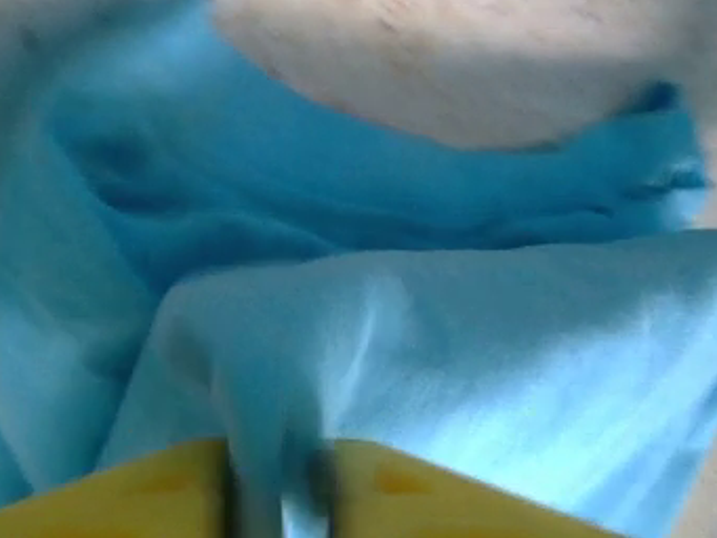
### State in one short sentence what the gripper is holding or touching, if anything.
The gripper's yellow fingers appear to have a fold of blue fabric between them.

### What depth would a depth sensor at the camera report for pixel (631,53), in centimetres? Answer in JSON.
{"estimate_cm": 23.6}

### Can you measure the light blue t-shirt @ (436,349) to pixel (34,318), in centimetres? Answer in JSON.
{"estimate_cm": 6.2}

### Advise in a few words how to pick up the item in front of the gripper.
Pinch a raised fold and lift gently.

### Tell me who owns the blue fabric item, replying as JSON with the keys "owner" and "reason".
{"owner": null, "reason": "The photo can't show who owns it."}

